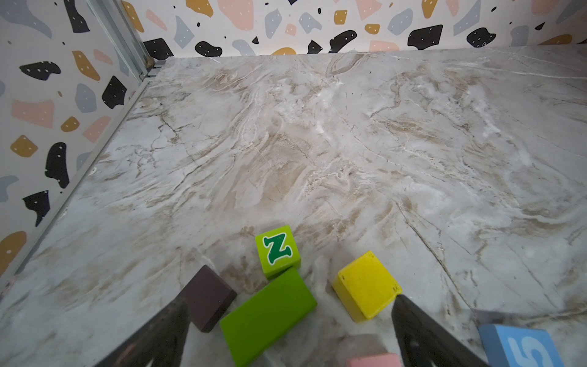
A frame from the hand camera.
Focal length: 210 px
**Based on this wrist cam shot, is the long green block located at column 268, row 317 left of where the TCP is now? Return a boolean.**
True

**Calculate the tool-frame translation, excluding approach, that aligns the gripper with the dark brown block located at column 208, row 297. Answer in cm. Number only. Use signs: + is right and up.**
(-5.6, -3.5)

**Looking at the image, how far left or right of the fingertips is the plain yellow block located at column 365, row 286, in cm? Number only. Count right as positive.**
4.6

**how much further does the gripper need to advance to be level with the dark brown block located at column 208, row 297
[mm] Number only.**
32

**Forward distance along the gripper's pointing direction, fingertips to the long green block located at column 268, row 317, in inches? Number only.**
0.8

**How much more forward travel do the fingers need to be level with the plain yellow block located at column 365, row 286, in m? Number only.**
0.026

